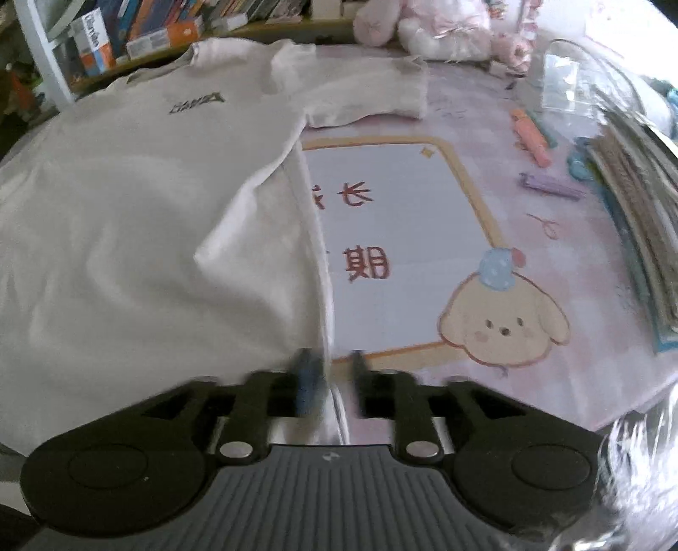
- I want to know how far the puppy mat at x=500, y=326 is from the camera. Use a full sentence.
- The puppy mat at x=500, y=326 lies at roughly 18.5 centimeters from the camera.
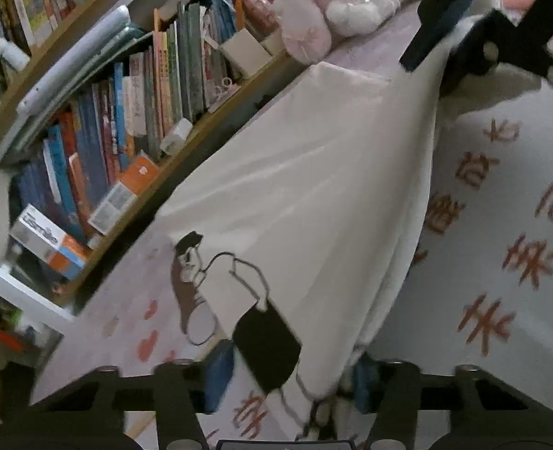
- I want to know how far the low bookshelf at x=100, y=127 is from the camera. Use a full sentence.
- The low bookshelf at x=100, y=127 lies at roughly 51.9 centimeters from the camera.
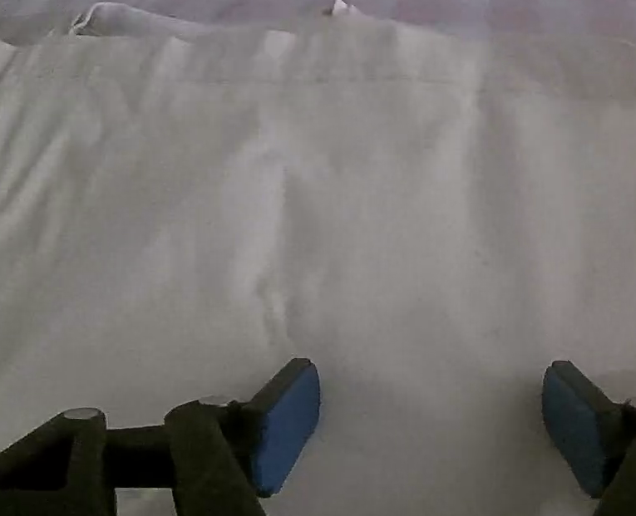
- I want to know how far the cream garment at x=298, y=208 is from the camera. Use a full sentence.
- The cream garment at x=298, y=208 lies at roughly 22.0 centimeters from the camera.
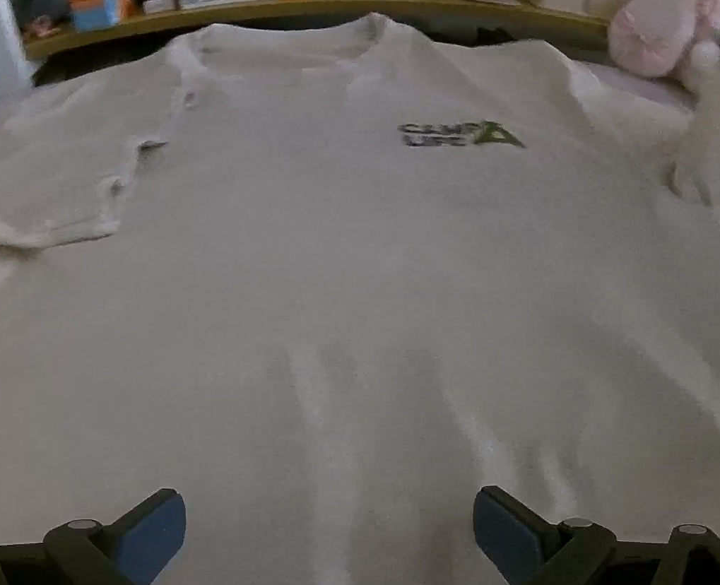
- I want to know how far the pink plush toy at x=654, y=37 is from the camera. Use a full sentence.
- The pink plush toy at x=654, y=37 lies at roughly 42.3 centimeters from the camera.
